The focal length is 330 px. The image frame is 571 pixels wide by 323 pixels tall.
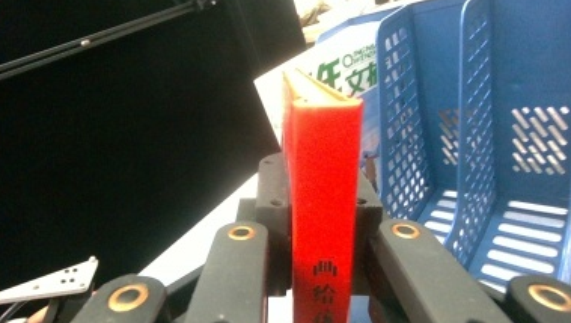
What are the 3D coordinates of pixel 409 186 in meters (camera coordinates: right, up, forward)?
(0.161, -0.032, 0.433)

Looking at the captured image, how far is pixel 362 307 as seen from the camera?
321 millimetres

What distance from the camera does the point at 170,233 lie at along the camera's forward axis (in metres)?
1.50

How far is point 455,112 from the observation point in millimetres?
421

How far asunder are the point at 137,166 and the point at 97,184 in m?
0.17

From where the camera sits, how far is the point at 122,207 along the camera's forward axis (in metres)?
1.30

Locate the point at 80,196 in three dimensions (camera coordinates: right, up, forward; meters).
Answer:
(-0.756, -0.131, 1.179)

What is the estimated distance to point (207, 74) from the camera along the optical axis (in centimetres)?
152.3

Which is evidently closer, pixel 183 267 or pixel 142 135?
pixel 183 267

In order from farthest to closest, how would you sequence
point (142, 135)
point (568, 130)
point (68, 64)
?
point (142, 135) > point (68, 64) > point (568, 130)

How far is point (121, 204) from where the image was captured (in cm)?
129.5

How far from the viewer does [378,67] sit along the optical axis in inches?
13.77

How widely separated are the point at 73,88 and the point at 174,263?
0.90 metres

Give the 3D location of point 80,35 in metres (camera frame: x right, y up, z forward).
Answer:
(-0.733, 0.450, 1.135)

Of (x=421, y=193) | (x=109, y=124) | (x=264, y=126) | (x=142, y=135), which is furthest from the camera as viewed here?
(x=264, y=126)

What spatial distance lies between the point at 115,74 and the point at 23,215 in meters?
0.58

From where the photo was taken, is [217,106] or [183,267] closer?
[183,267]

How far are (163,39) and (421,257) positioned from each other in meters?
1.49

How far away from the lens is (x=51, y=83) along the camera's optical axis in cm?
107.4

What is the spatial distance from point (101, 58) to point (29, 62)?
8.91 inches

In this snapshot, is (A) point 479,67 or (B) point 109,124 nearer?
(A) point 479,67

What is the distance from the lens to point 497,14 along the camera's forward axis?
13.24 inches

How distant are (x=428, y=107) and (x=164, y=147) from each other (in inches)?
47.40
